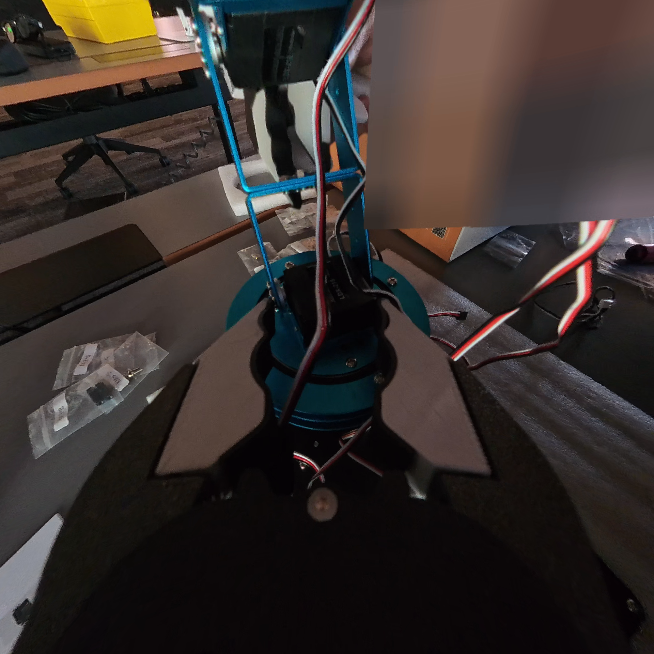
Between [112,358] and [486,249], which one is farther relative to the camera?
[486,249]

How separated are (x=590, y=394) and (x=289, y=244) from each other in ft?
1.040

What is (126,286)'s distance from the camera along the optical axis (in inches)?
11.64

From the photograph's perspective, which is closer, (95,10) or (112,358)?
(112,358)

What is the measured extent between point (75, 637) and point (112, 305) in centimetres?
31.1

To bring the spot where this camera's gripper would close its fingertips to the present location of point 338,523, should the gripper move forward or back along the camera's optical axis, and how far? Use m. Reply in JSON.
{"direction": "back", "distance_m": 0.103}

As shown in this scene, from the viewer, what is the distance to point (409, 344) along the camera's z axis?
10.0 centimetres

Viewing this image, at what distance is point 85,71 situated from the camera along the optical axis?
686 mm

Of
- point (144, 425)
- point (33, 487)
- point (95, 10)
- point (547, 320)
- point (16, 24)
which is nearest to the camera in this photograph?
point (144, 425)

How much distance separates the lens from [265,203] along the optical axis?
14.64 inches

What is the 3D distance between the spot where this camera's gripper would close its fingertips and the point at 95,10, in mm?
1333

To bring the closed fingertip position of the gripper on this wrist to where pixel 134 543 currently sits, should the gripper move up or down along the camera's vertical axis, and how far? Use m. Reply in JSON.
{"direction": "down", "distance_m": 0.053}

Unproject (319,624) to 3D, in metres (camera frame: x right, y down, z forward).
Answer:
(-0.001, 0.042, 0.038)

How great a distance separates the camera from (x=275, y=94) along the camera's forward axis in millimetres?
196

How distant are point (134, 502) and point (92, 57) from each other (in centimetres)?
122.1

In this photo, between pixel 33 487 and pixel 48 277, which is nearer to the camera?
pixel 33 487

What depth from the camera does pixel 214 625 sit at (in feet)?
0.126

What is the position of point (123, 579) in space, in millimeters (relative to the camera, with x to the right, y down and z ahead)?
(-32, 39, 43)

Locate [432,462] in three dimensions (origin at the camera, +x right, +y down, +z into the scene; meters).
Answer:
(0.024, 0.031, 0.062)

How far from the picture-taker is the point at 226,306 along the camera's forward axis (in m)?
0.277

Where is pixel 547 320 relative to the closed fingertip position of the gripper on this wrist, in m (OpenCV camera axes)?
(0.211, 0.008, 0.109)

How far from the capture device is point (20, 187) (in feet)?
5.902

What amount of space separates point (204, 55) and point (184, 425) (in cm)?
13.0

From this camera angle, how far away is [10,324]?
265mm

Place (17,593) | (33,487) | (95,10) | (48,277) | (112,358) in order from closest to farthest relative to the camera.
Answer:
(17,593) < (33,487) < (112,358) < (48,277) < (95,10)

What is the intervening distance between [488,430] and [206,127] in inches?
121.90

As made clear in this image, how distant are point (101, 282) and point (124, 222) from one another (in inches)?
4.56
